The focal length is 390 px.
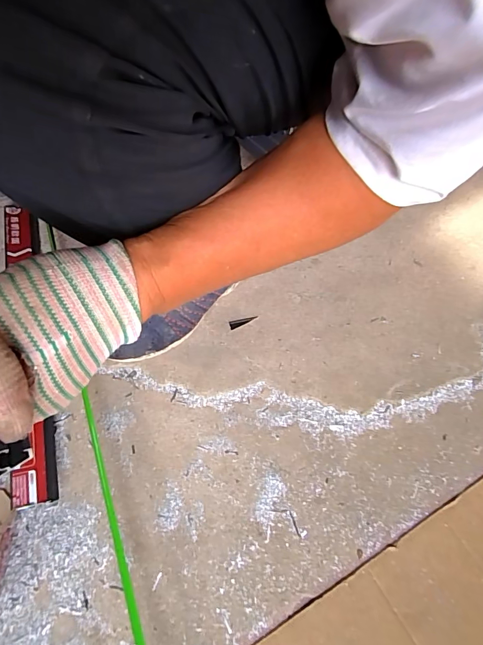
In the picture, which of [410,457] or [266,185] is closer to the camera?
[266,185]

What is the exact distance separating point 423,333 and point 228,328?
27.8cm

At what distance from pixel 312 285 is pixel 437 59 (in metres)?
0.42

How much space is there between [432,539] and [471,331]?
0.28 meters

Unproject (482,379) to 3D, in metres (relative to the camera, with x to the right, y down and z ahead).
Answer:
(0.326, 0.077, 0.523)

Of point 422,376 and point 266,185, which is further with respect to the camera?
point 422,376

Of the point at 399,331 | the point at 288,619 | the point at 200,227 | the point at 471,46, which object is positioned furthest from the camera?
the point at 399,331

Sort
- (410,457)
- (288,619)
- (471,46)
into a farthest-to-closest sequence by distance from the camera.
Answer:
1. (410,457)
2. (288,619)
3. (471,46)

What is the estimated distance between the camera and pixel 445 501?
0.46m

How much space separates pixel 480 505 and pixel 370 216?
39.2 cm

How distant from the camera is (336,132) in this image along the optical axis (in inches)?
10.04

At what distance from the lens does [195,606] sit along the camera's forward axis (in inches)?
16.57

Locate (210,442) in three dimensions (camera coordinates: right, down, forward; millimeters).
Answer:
(-39, 155, 498)

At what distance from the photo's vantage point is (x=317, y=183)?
0.25 meters

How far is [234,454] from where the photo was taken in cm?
49.1

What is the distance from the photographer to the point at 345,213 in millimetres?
262

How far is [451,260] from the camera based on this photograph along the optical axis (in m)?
0.60

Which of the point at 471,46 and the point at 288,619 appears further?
the point at 288,619

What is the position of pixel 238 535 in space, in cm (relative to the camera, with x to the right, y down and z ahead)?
(-0.3, 24.7, 45.0)

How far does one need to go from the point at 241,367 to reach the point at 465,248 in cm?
40.5

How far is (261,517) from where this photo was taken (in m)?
0.46

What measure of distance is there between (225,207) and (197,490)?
14.28 inches

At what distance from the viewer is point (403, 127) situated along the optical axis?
0.22m
